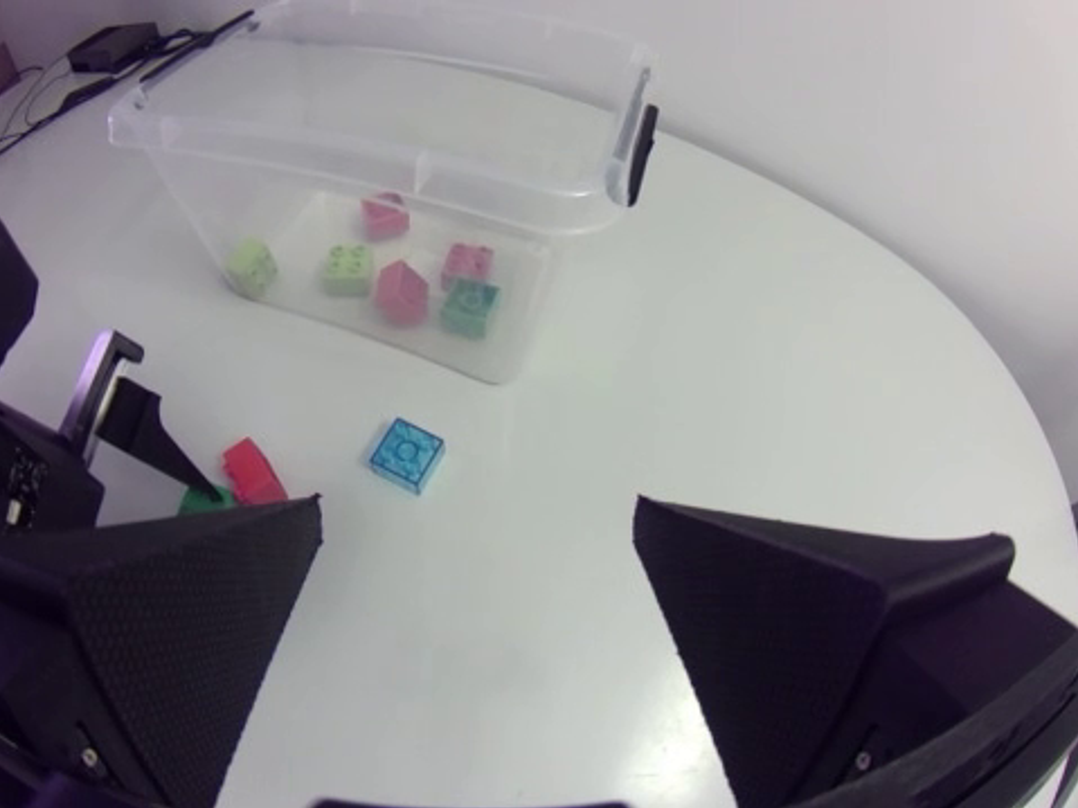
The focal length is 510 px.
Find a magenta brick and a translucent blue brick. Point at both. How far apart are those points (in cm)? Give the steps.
Magenta brick: at (401, 289), depth ≈ 27.1 cm
Translucent blue brick: at (406, 458), depth ≈ 28.1 cm
Offset across the image ≈ 9.2 cm
Depth offset = 28.1 - 27.1 = 1.0 cm
Straight-line distance = √(offset across the image² + depth offset²) = √(9.2² + 1.0²) = 9.3 cm
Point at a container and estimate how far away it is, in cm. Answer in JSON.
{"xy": [471, 93], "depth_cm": 31.4}
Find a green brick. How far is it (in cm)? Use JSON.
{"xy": [352, 259], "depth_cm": 26.3}
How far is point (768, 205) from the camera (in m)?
0.46
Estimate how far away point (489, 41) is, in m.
0.28
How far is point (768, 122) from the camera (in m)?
0.45
